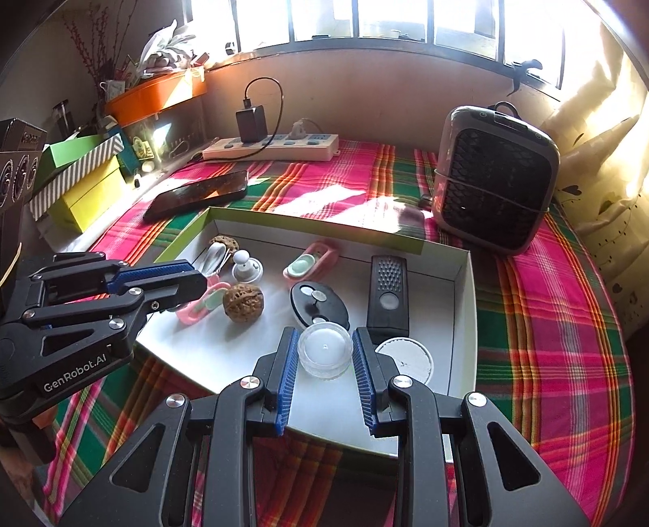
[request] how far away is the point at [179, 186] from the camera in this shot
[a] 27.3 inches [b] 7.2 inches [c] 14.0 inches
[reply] [c]
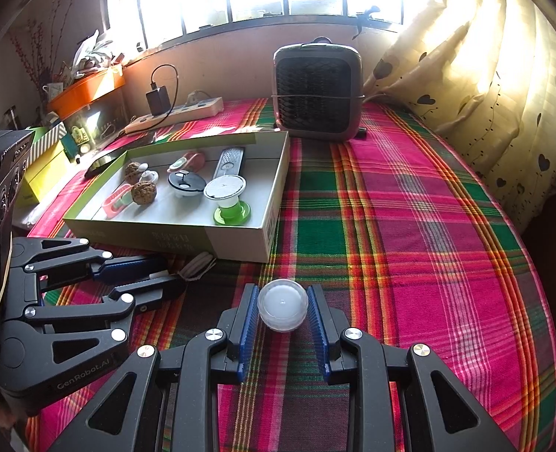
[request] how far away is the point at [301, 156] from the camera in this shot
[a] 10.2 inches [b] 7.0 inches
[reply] [a]
